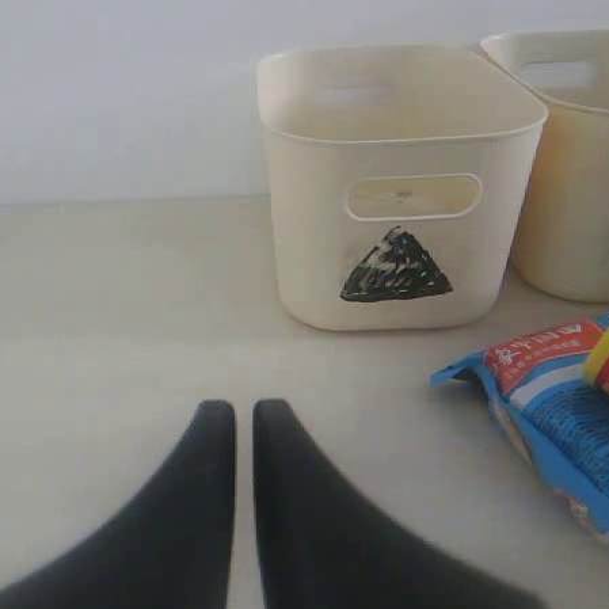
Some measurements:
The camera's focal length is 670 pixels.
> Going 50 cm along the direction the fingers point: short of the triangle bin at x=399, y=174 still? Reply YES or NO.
NO.
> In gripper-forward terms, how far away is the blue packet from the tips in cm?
Approximately 16.6 cm.
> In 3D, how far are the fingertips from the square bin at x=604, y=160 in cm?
Approximately 38.2 cm.
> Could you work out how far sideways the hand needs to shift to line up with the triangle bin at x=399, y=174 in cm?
8.5 cm to the right.
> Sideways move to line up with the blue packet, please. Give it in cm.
15.5 cm to the right.
